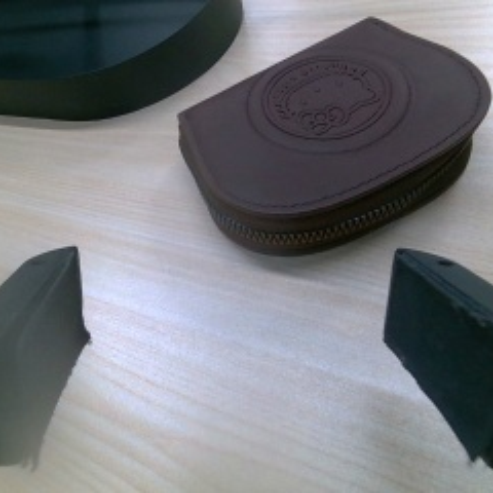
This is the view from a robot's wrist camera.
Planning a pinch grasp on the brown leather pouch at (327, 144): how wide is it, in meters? Close to 0.106 meters.
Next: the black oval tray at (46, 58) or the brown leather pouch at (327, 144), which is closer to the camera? Looks like the brown leather pouch.
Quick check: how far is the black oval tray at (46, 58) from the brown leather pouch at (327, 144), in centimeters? About 22.9 centimeters apart.
